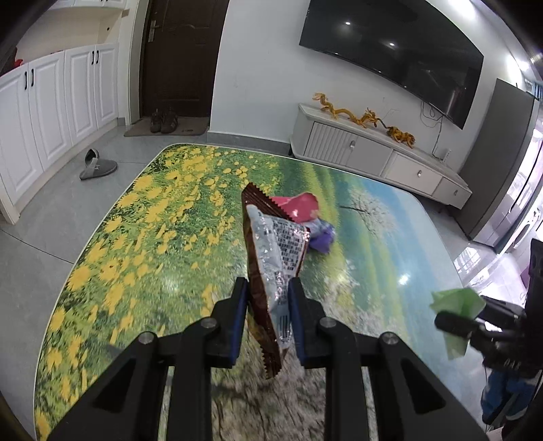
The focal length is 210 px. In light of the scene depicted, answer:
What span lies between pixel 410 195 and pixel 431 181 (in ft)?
4.287

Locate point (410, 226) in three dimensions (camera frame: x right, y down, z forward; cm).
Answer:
(26.4, -0.5, 32.5)

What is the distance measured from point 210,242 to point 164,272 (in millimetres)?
61

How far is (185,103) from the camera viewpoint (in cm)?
168.0

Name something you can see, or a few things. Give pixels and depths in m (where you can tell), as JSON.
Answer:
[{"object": "brown-and-silver snack wrapper", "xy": [277, 251], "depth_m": 0.116}, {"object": "golden dragon ornament", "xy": [365, 117], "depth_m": 1.143}, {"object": "dark wall-mounted television", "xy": [394, 51]}, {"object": "dark door", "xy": [180, 54]}, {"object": "white media cabinet", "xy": [373, 153], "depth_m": 1.150}, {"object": "glossy printed table", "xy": [176, 217], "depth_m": 0.237}]

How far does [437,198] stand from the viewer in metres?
1.367

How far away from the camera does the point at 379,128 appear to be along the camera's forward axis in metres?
1.233

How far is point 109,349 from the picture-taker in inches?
4.54

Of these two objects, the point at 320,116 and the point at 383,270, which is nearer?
the point at 383,270

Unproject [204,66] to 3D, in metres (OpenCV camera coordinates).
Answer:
(-0.594, -1.495, 1.422)

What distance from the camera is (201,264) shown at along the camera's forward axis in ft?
0.654

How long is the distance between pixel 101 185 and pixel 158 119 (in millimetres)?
863

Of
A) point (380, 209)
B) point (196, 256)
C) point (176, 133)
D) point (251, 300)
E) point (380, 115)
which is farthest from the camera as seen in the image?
point (176, 133)

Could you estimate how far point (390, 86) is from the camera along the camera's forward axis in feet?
3.384

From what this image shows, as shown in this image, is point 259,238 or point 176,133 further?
point 176,133

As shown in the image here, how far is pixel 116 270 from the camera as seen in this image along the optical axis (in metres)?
0.170

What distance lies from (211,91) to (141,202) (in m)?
1.891

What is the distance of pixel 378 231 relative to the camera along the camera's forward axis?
0.957 ft
